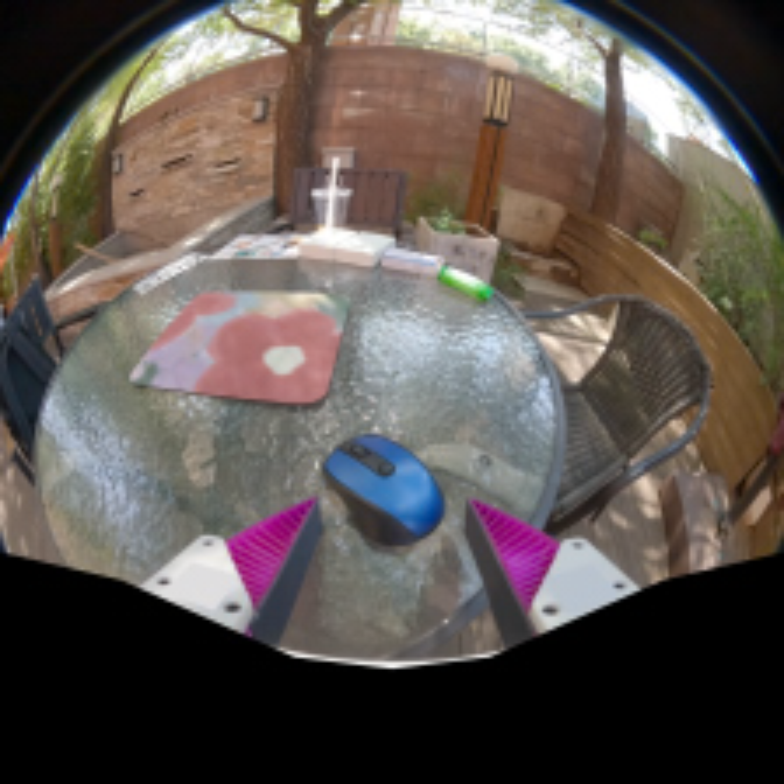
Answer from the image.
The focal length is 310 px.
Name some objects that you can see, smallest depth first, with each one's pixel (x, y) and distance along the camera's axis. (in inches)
1. blue computer mouse: [393, 502], 7.4 in
2. floral mouse pad: [243, 344], 12.7 in
3. green tube: [449, 274], 18.6 in
4. white box: [337, 243], 20.0 in
5. black wicker chair: [652, 365], 24.8 in
6. stone planter: [474, 250], 63.6 in
7. stone planter: [530, 222], 113.1 in

